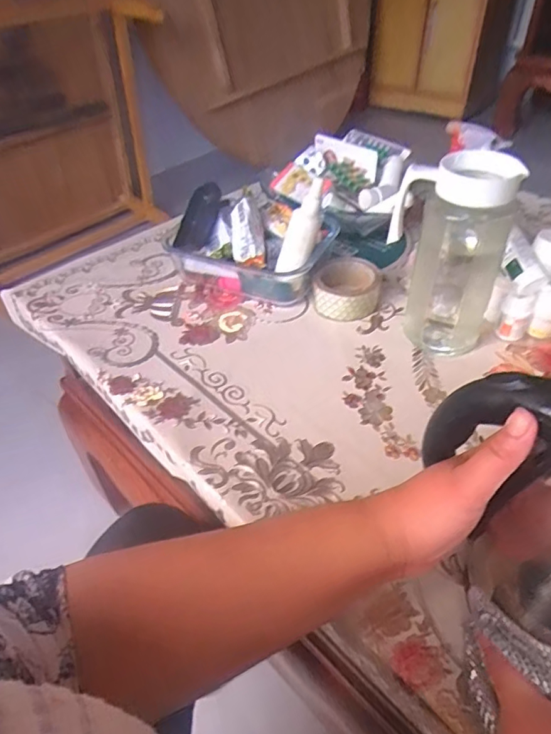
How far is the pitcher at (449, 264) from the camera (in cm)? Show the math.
Edge pixels: (473, 149), (415, 345)
Actual size ≈ 22.4 cm
Size in pixels = sqrt((473 - 415)^2 + (345 - 149)^2) = 204 px
Focal length ≈ 500 px
Distance from the camera = focal length * actual size / size in pixels = 500 * 22.4 / 204 = 54.9 cm
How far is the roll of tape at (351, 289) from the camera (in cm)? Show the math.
Edge pixels: (311, 289), (381, 289)
Actual size ≈ 9.0 cm
Size in pixels = 381 - 311 = 70 px
Distance from the camera = focal length * actual size / size in pixels = 500 * 9.0 / 70 = 64.3 cm
